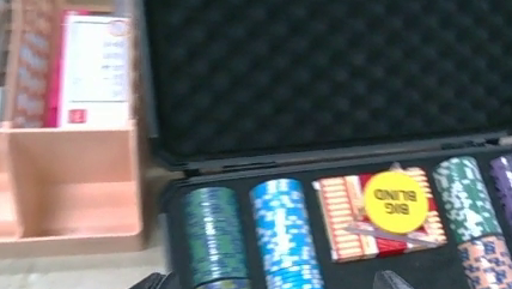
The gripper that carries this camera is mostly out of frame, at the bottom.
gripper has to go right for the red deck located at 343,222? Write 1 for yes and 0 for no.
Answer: 1
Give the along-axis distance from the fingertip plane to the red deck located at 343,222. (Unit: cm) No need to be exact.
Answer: 17 cm
